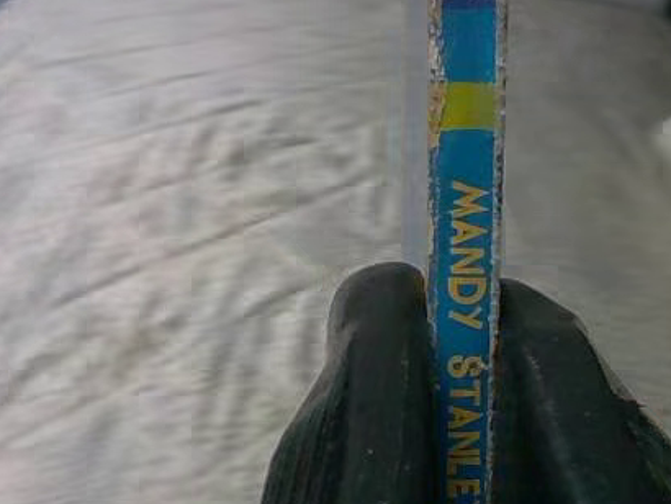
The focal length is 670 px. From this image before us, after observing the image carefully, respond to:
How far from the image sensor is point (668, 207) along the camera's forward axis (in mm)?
827

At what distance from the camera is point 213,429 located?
0.475 meters

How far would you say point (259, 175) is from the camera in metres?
0.724

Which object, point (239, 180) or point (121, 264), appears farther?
point (239, 180)

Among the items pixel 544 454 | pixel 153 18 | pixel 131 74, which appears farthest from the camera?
pixel 153 18

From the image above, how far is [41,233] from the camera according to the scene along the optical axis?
610mm

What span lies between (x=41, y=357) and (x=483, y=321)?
492 mm

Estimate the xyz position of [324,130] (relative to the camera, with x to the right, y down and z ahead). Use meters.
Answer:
(-0.011, -0.147, 0.822)

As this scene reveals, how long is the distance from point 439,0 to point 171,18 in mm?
1005

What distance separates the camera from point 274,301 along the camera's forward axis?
58.1 centimetres

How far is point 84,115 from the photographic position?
76.8 centimetres

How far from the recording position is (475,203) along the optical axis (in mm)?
73

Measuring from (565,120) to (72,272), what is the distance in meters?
0.710

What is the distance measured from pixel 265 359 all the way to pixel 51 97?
1.464 feet

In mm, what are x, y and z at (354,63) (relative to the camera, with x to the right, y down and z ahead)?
(30, -274, 982)

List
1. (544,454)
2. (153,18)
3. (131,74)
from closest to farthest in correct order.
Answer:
(544,454) < (131,74) < (153,18)

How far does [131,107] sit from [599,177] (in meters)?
0.586

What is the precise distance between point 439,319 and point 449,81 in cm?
2.7

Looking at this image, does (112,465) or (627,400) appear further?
(112,465)

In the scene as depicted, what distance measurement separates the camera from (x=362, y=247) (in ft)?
2.154

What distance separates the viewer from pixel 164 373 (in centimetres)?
50.7

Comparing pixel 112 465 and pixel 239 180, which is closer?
pixel 112 465

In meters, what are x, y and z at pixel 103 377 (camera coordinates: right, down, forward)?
(-0.165, 0.091, 0.499)
